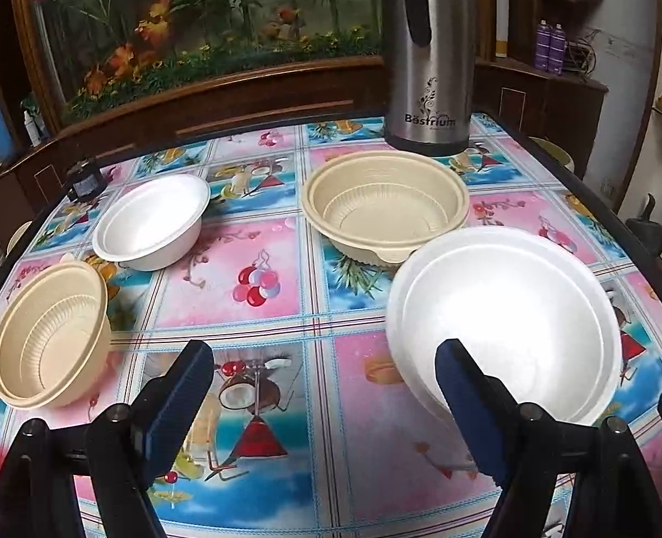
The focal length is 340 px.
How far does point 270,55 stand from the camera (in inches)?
39.53

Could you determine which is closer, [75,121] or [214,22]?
[214,22]

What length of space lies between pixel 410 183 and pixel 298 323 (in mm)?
184

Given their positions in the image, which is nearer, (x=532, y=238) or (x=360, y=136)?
(x=532, y=238)

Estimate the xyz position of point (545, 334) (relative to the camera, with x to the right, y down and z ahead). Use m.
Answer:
(0.149, 0.047, 0.196)

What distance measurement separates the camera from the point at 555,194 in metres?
0.33

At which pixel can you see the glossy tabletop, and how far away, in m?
(263, 270), 0.281 m

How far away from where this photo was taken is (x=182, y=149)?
1.618 feet

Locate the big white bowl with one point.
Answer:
[503,320]

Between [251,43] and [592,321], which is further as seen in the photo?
[251,43]

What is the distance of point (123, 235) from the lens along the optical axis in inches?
11.93

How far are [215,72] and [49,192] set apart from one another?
2.891 feet

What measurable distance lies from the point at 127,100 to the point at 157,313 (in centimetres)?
116.1

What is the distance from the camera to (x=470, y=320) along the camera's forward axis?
0.22 meters

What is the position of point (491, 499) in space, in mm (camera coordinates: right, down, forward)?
(90, 130, 139)

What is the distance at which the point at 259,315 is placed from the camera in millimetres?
248

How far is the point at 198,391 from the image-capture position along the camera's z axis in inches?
3.78

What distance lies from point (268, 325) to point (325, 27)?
1.16 metres

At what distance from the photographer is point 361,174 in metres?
0.33
